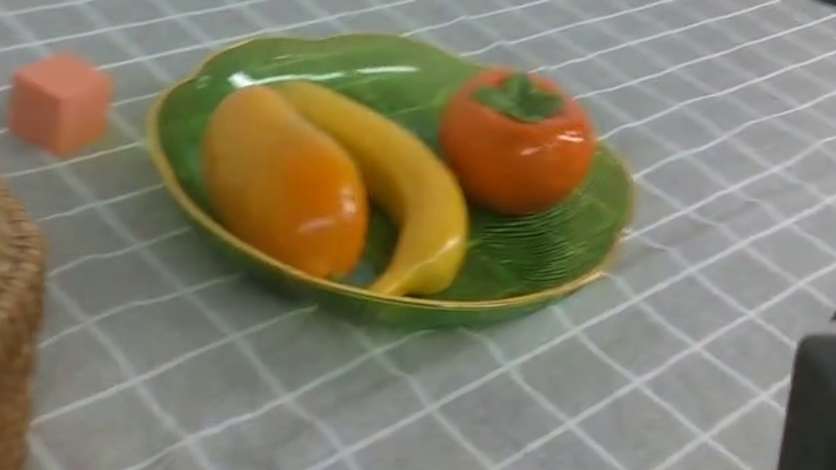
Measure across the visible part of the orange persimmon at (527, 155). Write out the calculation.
Physical size ≈ 8.1 cm
Edges: (459, 91), (569, 194)
Size in pixels = √((569 − 459)² + (194 − 91)²) = 151 px
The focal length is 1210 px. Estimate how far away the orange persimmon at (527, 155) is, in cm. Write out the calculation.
Distance from the camera = focal length × physical size / size in pixels = 1210 × 8.1 / 151 = 64.9 cm
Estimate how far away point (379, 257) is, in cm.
60.7
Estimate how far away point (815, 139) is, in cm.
85.6
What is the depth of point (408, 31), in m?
0.880
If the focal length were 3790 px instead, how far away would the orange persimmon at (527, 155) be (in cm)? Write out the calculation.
Distance from the camera = focal length × physical size / size in pixels = 3790 × 8.1 / 151 = 203.3 cm
